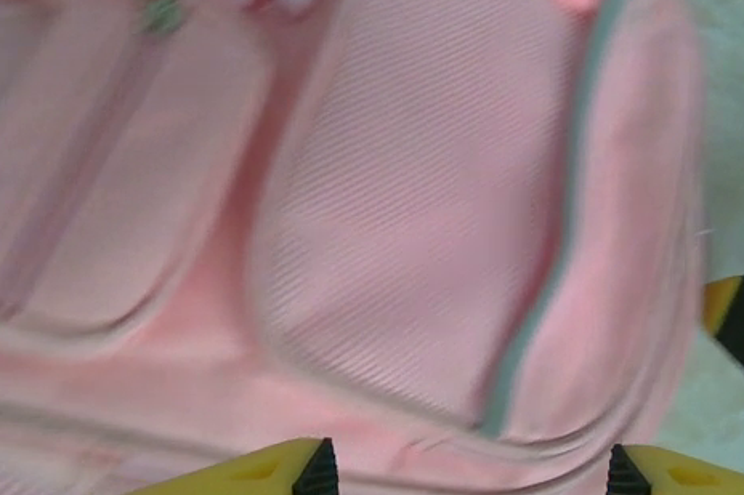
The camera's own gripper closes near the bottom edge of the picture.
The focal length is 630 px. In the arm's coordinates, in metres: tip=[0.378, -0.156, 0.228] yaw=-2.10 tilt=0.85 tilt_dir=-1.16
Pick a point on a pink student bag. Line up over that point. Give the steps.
Pink student bag: at (367, 197)
Where the gripper would land: (257, 418)
Error right in the image ≈ 0.025 m
Error up in the image ≈ 0.068 m
Image right, in the arm's axes = (cos(yaw), sin(yaw)) = (cos(-2.10), sin(-2.10)) = (-0.505, -0.863)
Image up, in the arm's axes = (-sin(yaw), cos(yaw)) = (0.863, -0.505)
Move = error right × image right + error up × image up = 0.025 × (-0.505, -0.863) + 0.068 × (0.863, -0.505) = (0.046, -0.056) m
Target = tip + move = (0.378, -0.156) + (0.046, -0.056) = (0.424, -0.212) m
Distance to move = √(0.046² + (-0.056)²) = 0.072 m
Lined up before moving (within 0.02 m)? 0.072 ≥ 0.02, so no
